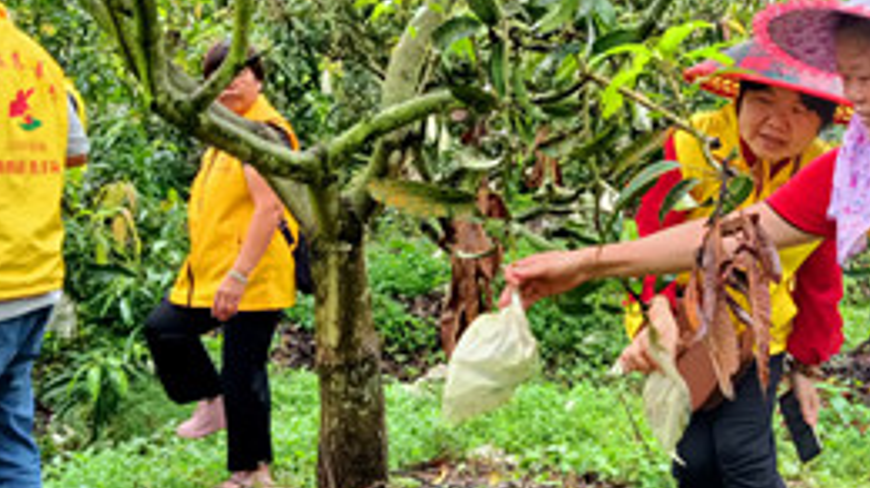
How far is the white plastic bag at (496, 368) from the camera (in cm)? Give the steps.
Edge pixels: (441, 397), (537, 343)
Real size ≈ 17.6 cm
Size in pixels = √((537 − 441)² + (397 − 343)²) = 110 px
Focal length ≈ 1180 px
Depth = focal length × real size ÷ size in pixels = 1180 × 17.6 ÷ 110 = 188.8 cm
